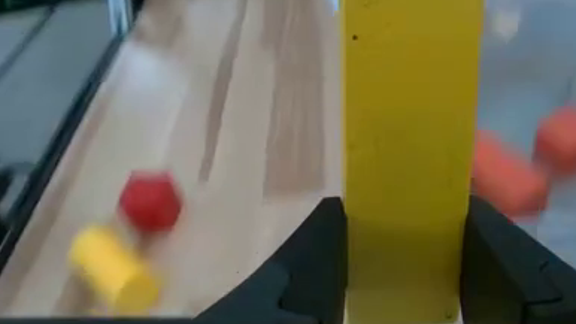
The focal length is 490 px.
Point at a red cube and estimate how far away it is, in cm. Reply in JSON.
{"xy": [149, 200], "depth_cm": 31.7}
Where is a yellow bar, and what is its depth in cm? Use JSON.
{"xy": [412, 2], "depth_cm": 8.3}
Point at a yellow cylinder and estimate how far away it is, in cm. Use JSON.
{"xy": [114, 269], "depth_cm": 28.1}
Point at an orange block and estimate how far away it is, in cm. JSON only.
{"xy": [570, 144], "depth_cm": 29.2}
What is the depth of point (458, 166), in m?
0.09
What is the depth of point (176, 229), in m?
0.34
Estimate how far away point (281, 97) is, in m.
0.43
